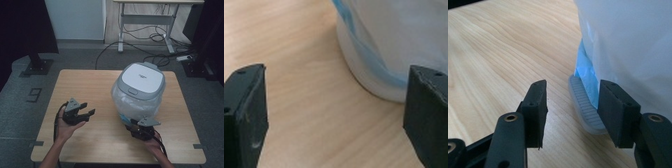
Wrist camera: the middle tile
Tell me by how much pixel (363, 126) is farther from the camera than pixel (429, 38). Measure in millimetres. Answer: 40 mm
Tell me by how much pixel (277, 3) is farther from the camera than pixel (306, 106). Measure in millimetres. Answer: 130 mm
Tell me by how much pixel (409, 31) is farther from the camera than pixel (224, 141). Measure in millimetres. Answer: 157 mm
Distance between pixel (363, 126) and pixel (232, 8) please
Measure in millimetres. Answer: 248 mm
How much is the distance from pixel (409, 31) to pixel (224, 141), in millimetres? Answer: 187 mm
At what distance from the camera does pixel (232, 8) appear, in millimetres? Answer: 395 mm
Pixel (277, 3) from pixel (429, 38), distance, in millimetres? Answer: 250 mm
